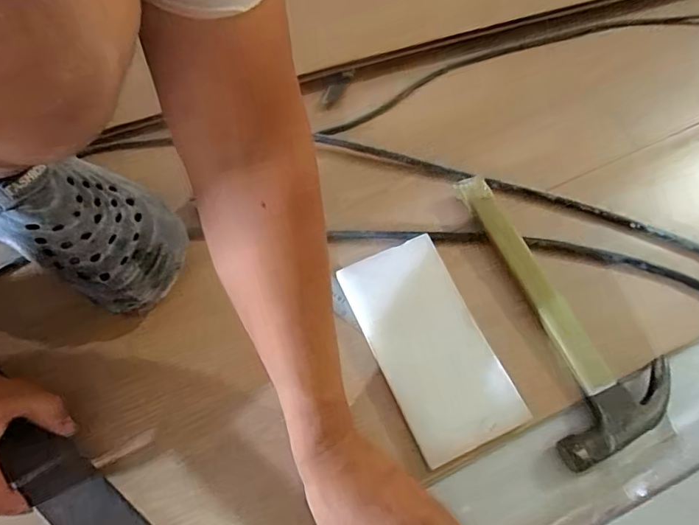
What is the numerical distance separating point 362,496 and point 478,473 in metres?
0.14

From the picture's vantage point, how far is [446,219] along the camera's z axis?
53.5 centimetres

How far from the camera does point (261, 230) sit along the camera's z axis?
0.34 metres

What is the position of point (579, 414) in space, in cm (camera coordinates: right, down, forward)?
(20.7, 13.7, 45.0)

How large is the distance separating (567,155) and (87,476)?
1.886 ft

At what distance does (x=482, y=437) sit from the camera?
1.449ft

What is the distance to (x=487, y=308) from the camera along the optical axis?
0.51m

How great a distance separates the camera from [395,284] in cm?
49.4

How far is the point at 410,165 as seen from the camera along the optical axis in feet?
1.83

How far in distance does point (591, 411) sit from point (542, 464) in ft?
0.21

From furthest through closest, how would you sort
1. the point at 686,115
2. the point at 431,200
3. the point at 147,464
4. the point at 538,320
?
the point at 686,115 → the point at 431,200 → the point at 538,320 → the point at 147,464

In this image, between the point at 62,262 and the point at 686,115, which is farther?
the point at 686,115

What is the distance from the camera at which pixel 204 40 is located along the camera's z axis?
26.0 cm

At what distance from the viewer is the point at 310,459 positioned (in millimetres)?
386

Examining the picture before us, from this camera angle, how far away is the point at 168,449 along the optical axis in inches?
17.49

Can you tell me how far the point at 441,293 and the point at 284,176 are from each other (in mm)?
226

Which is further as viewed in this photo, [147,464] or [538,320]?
[538,320]

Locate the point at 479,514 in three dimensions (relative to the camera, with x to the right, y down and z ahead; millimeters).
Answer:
(113, 217, 432)

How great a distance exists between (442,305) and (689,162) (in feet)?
1.14

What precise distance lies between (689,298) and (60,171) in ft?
2.04

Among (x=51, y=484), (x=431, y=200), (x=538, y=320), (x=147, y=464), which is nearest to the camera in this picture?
(x=51, y=484)

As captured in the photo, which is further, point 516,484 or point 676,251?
point 676,251

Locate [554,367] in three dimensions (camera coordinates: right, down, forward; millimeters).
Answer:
(193, 99, 470)
